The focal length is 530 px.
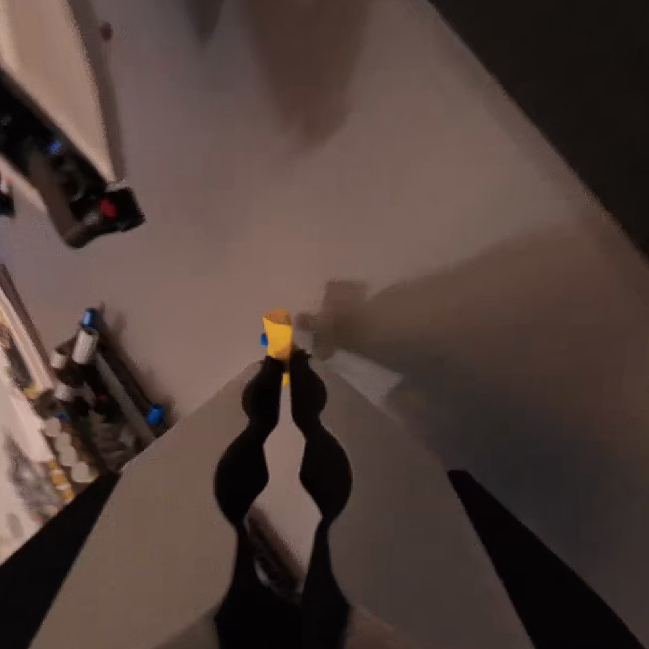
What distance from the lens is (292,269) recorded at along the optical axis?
0.560 ft

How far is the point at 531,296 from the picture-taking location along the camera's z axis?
12.6cm

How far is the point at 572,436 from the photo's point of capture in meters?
0.119

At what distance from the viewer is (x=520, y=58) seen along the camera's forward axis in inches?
4.54

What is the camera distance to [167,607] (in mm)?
64

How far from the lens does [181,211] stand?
20.6 centimetres

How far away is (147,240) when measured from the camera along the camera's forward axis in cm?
21.9

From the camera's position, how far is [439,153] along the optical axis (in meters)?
0.141
